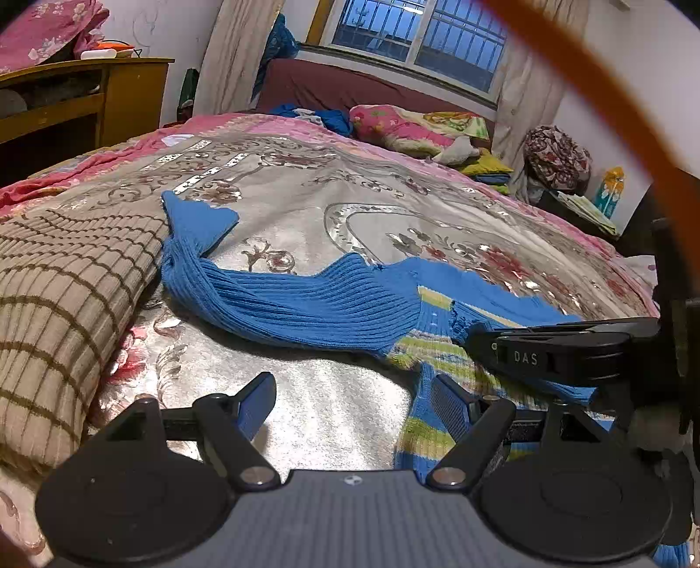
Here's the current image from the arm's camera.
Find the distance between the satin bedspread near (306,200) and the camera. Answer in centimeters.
41.6 centimeters
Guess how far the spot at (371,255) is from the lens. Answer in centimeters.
34.8 centimeters
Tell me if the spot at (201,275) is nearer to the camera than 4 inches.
no
